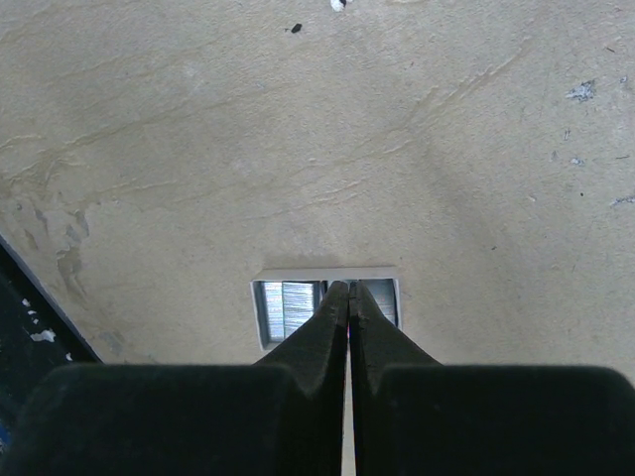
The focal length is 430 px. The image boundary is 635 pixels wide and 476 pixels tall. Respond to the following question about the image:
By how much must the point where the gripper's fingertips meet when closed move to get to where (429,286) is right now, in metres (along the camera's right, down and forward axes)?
(0.032, 0.001, 0.014)

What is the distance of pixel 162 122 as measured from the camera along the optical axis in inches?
6.63

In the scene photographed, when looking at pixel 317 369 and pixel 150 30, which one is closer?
pixel 317 369

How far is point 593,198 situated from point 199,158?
0.144 metres

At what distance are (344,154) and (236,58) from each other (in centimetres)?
5.1

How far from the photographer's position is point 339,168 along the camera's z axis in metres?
0.158

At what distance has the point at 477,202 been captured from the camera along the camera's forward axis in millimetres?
151

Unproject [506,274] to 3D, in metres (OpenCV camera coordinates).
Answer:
(0.071, 0.013, 0.155)

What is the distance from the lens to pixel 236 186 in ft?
0.554

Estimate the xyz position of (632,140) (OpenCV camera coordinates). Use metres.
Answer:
(0.105, -0.033, 0.134)

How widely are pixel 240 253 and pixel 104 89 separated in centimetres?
8.0

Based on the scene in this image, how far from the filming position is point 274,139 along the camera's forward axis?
0.527 feet

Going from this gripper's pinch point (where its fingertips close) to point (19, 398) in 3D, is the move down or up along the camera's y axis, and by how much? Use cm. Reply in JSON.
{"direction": "down", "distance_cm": 6.0}

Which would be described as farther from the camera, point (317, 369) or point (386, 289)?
point (386, 289)

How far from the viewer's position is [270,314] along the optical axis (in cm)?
17.7

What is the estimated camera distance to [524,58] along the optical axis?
0.136 meters

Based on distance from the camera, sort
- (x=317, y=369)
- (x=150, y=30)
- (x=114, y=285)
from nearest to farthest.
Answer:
1. (x=317, y=369)
2. (x=150, y=30)
3. (x=114, y=285)

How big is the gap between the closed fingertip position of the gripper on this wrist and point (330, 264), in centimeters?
2.2

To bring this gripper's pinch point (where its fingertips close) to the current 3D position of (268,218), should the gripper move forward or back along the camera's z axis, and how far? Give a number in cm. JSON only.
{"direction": "forward", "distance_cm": 2.0}

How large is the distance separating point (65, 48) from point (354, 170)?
0.385 ft

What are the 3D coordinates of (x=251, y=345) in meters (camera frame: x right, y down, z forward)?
(-0.028, 0.046, 0.187)

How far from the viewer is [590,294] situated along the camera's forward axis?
15.0 centimetres

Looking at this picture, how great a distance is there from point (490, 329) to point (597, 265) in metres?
0.045

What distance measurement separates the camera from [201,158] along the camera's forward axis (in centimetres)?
16.9

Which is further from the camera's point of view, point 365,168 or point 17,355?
point 17,355

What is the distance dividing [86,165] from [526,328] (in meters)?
0.185

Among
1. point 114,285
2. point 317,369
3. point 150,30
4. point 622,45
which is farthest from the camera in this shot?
point 114,285
